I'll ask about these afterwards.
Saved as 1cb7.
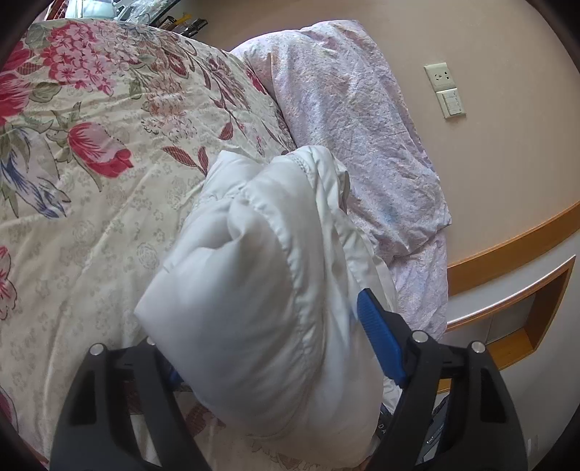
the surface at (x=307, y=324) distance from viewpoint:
9.2 cm.
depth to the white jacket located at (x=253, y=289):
7.6 cm.
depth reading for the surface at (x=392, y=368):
6.7 cm.
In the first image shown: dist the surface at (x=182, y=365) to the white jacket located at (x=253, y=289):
3.9 cm.
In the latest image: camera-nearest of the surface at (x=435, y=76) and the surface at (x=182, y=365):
The surface at (x=182, y=365).
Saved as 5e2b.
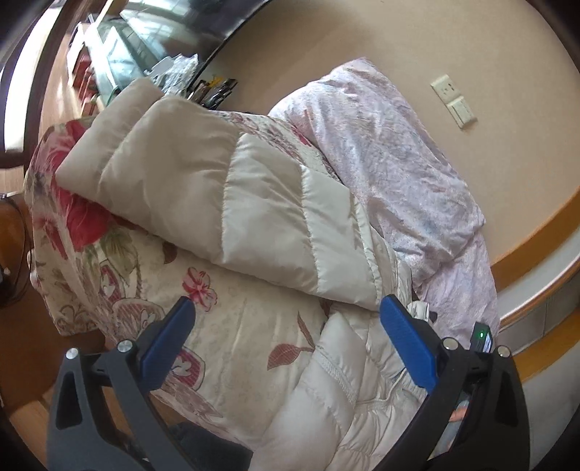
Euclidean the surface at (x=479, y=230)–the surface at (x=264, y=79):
93.2 cm.
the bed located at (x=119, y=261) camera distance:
10.7 cm.
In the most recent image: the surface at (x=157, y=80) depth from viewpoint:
51.7 cm.
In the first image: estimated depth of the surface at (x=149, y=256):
10.3 cm.
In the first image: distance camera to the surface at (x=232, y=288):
7.1 cm.
